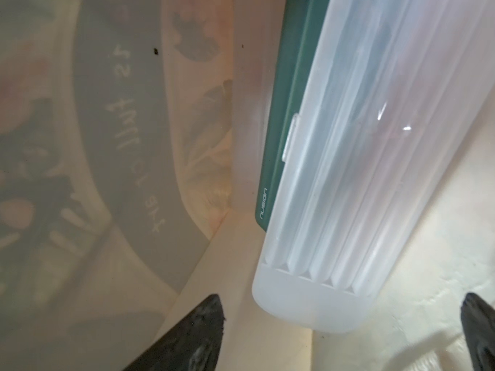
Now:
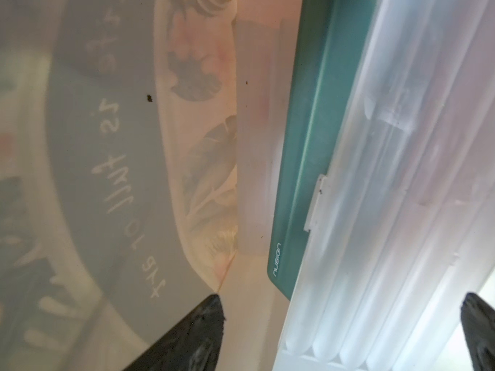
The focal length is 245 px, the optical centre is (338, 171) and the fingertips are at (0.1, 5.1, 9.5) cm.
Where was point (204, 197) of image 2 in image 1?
[202, 152]
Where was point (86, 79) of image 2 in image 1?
[107, 24]
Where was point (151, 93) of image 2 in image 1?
[157, 47]
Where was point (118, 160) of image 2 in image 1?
[128, 103]
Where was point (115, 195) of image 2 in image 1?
[124, 134]
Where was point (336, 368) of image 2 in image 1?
[305, 281]
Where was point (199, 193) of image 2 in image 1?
[196, 147]
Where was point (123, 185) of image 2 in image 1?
[131, 126]
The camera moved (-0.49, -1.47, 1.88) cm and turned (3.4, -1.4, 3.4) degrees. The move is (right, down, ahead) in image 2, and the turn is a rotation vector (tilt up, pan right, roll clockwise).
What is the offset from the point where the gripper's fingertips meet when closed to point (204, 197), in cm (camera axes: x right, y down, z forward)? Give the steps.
Match in image 1: (202, 152)
Lens distortion: small, but non-square pixels can throw off triangulation
Depth by eye: about 18.6 cm
Right of the camera: about -10.2 cm
Down from the camera: about 1.8 cm
From the fingertips = (right, down, depth) - fingertips = (-10.2, 1.8, 18.6) - (0.1, 5.1, 9.5) = (-10.3, -3.3, 9.1) cm
Between the fingers? no
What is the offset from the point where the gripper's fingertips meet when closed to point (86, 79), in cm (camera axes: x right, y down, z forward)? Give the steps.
Match in image 1: (107, 24)
Lens distortion: small
Without the rotation = (107, 24) rotated by (-3.4, 1.4, -3.4) degrees = (117, 59)
Parallax in x = 117 - 86 = 31 px
Pixels from centre = 117 - 338 = -221 px
Depth = (focal length * move right - pixels from centre * move ahead) / parallax = (245 * (-0.49) - (-221) * 1.88) / 31 = (-120.05 - (-415.48)) / 31 = 295.43 / 31 = 9.5 cm
Right of the camera: about -9.8 cm
Down from the camera: about -3.4 cm
From the fingertips = (right, down, depth) - fingertips = (-9.8, -3.4, 9.5) - (0.1, 5.1, 9.5) = (-9.9, -8.5, 0.0) cm
Between the fingers? no
